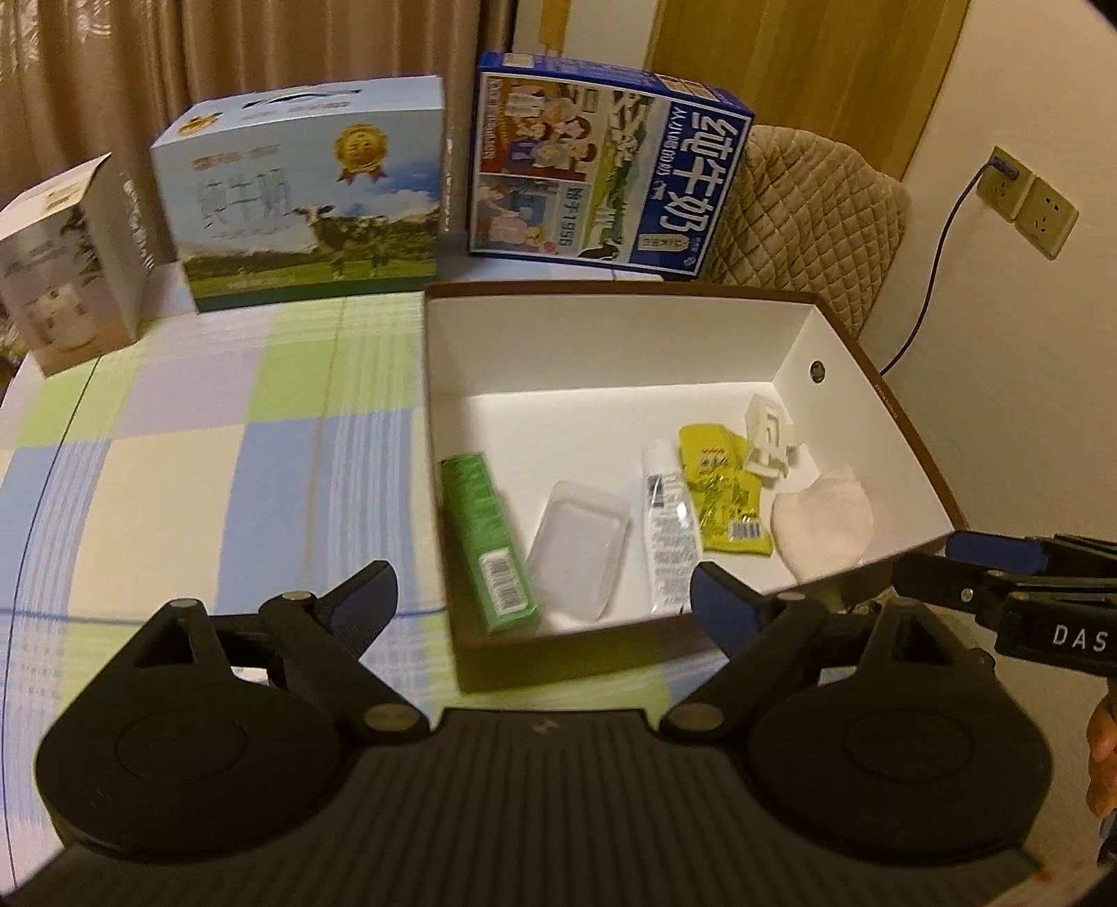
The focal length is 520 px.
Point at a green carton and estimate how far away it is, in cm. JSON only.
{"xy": [488, 537], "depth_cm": 29.7}
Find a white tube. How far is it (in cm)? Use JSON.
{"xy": [666, 520], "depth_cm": 36.8}
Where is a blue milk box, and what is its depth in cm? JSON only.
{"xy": [607, 161], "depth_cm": 47.7}
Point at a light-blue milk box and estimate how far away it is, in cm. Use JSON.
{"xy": [306, 203], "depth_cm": 40.4}
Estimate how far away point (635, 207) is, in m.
0.52
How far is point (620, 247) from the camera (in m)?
0.56
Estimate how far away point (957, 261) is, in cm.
58.1
